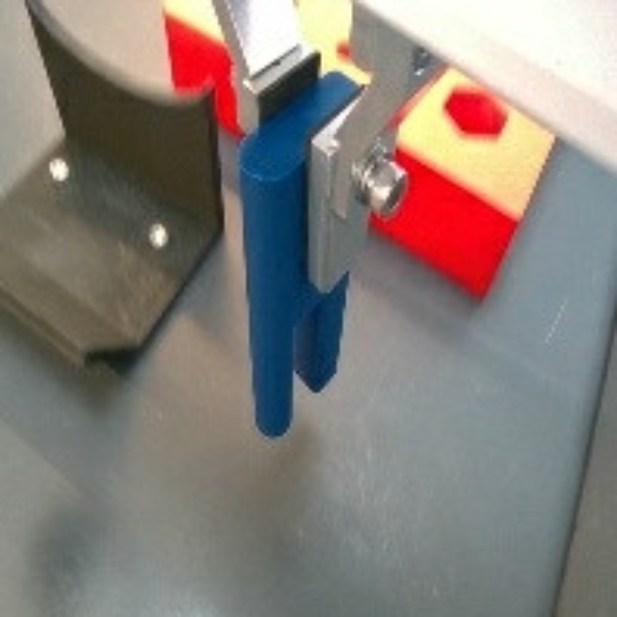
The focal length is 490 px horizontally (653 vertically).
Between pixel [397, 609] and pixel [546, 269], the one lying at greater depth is pixel [546, 269].
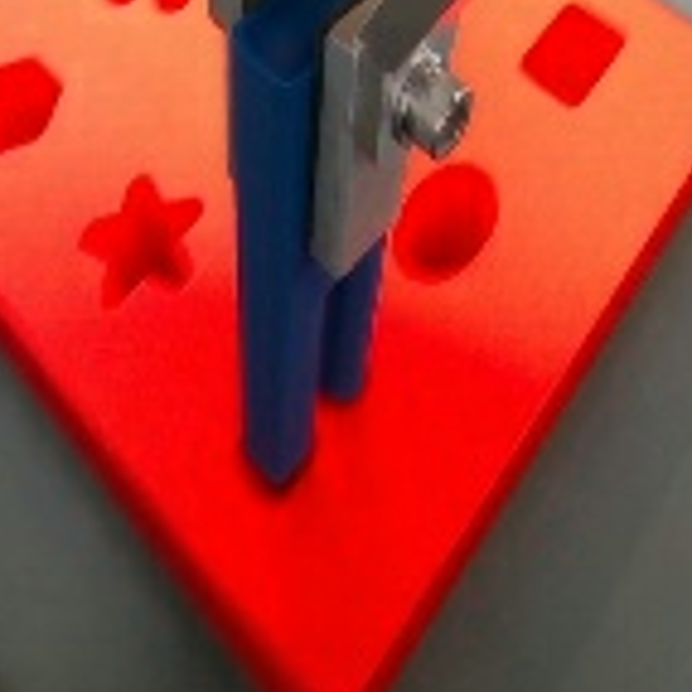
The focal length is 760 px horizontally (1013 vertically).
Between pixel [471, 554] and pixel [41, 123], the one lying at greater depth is pixel [41, 123].
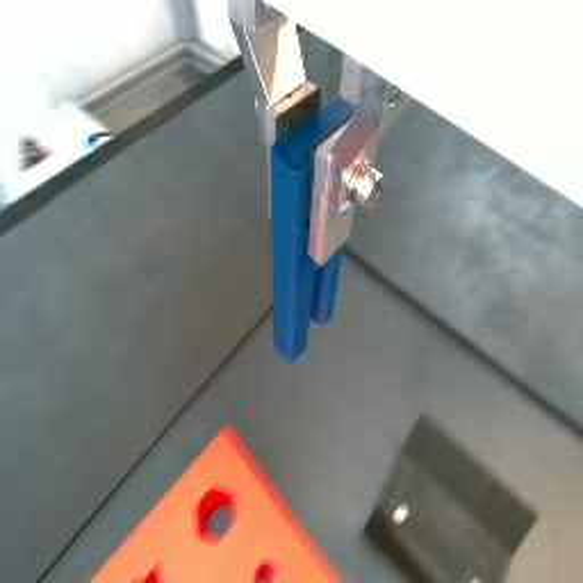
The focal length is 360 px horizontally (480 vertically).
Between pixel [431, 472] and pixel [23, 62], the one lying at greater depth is pixel [23, 62].
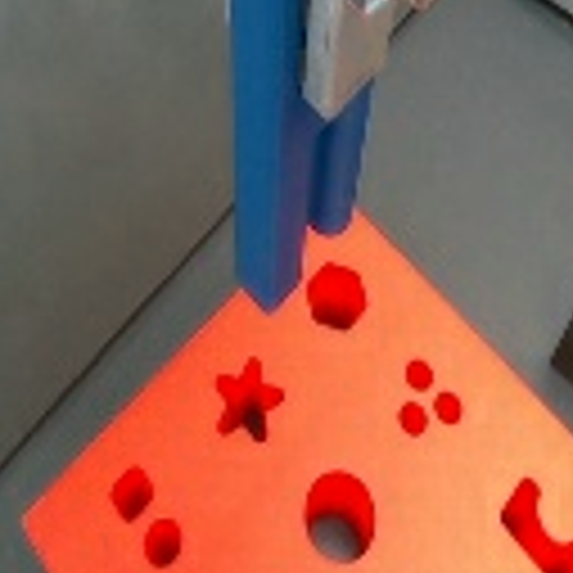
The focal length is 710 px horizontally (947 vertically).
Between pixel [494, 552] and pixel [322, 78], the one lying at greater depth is pixel [494, 552].
